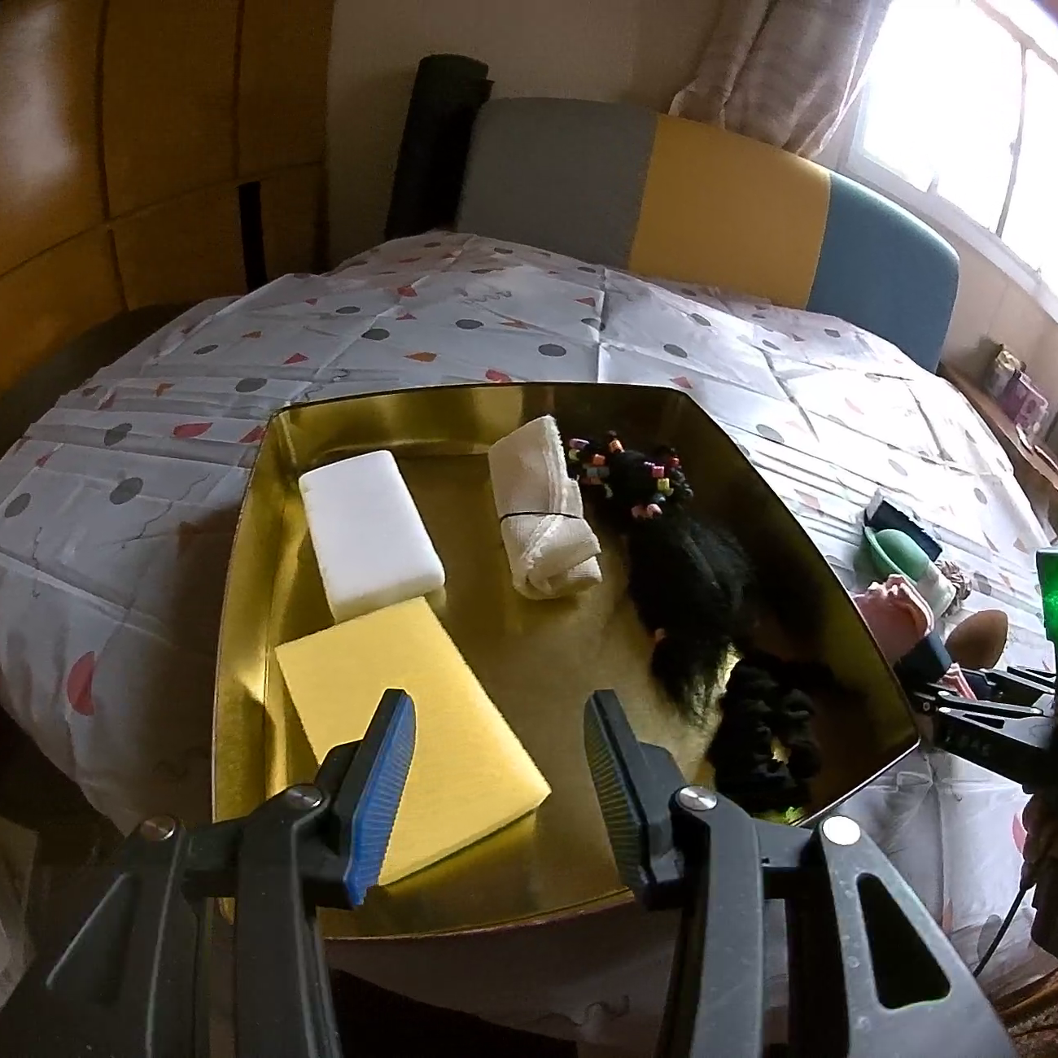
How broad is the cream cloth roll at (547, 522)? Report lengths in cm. 4.8cm
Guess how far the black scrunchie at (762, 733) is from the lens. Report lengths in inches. 7.4in
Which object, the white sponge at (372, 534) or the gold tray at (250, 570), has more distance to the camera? the white sponge
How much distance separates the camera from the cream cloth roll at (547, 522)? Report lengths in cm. 24.8cm
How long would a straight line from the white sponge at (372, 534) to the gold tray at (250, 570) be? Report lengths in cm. 6.4cm
